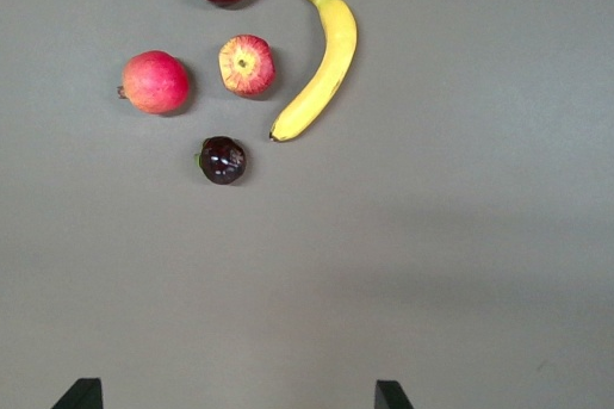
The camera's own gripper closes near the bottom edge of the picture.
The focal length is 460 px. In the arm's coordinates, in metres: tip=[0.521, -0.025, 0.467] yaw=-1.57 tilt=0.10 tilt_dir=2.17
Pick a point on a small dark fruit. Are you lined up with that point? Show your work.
Small dark fruit: pixel (223, 159)
Spot straight below the gripper: (289, 223)
Error right in the picture: about -0.079 m
Error up in the picture: about 0.088 m
Picture right, in the arm's axes = (cos(yaw), sin(yaw)) = (cos(-1.57), sin(-1.57)) = (0.001, -1.000)
Picture up, in the arm's axes = (-sin(yaw), cos(yaw)) = (1.000, 0.001)
Move = error right * picture right + error up * picture up = -0.079 * (0.001, -1.000) + 0.088 * (1.000, 0.001) = (0.088, 0.079) m
Goal = tip + move = (0.521, -0.025) + (0.088, 0.079) = (0.609, 0.054) m
Length of the move = sqrt(0.088^2 + 0.079^2) = 0.118 m
Lined up (within 0.02 m)? 0.118 >= 0.02, so no
